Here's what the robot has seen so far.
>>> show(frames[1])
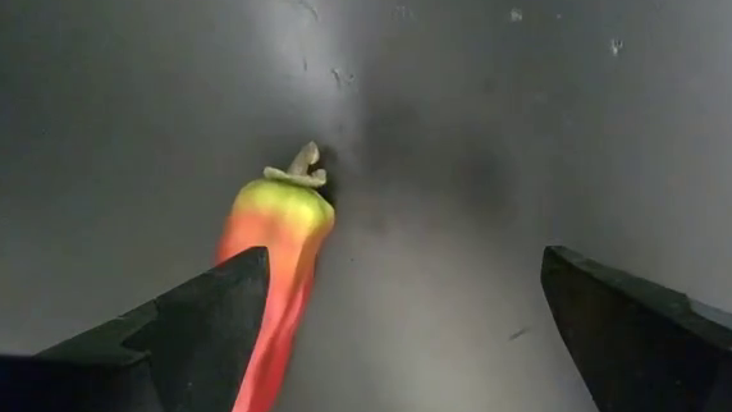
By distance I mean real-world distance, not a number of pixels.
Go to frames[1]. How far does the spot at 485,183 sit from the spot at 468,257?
34 millimetres
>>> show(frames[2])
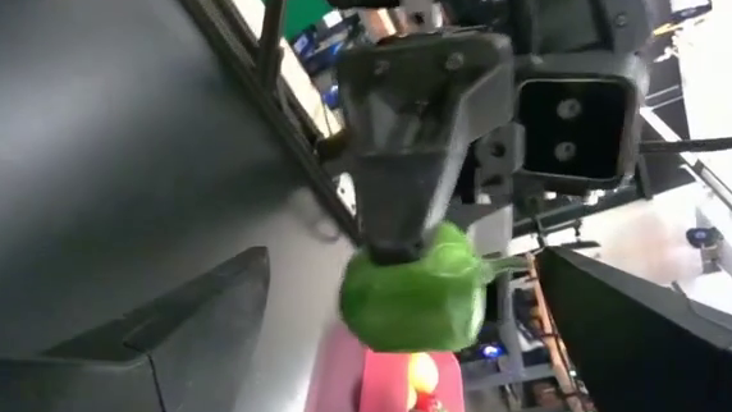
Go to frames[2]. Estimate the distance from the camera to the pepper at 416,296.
92 millimetres
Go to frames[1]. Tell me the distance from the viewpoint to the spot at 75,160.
186 millimetres
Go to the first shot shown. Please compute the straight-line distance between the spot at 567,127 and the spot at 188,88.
163 millimetres
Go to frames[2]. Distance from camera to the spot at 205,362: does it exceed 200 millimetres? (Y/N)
N
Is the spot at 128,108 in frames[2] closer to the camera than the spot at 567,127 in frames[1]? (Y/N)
N
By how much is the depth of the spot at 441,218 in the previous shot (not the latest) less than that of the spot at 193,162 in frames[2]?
203 millimetres
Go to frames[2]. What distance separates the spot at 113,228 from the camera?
296 millimetres
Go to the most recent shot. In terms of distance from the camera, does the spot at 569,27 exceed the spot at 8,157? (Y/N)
N
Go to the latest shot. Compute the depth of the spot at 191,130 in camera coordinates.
400 millimetres
